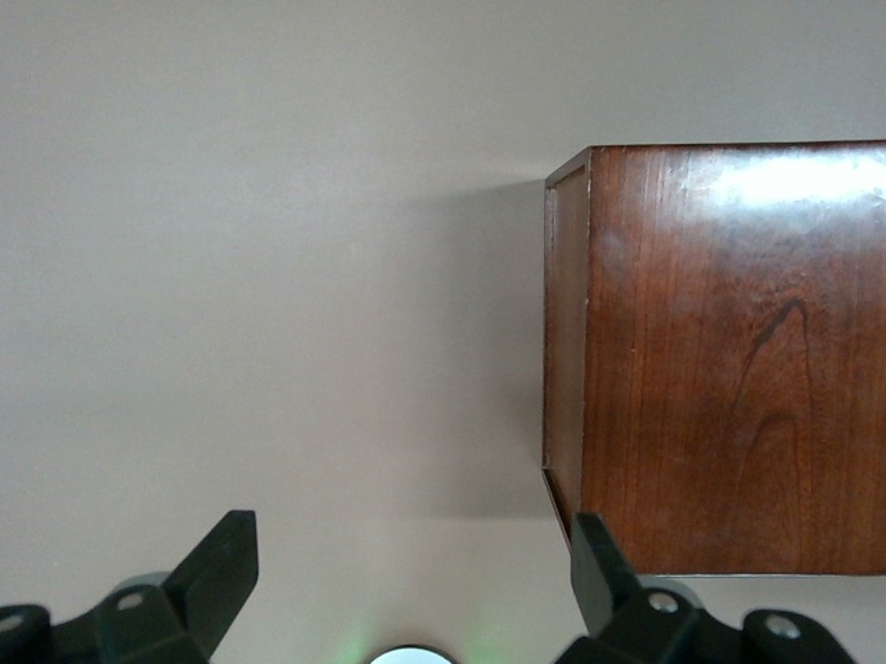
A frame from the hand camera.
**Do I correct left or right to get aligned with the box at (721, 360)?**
Right

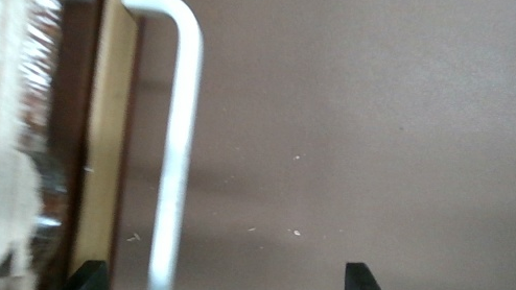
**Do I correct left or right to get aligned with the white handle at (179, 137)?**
Left

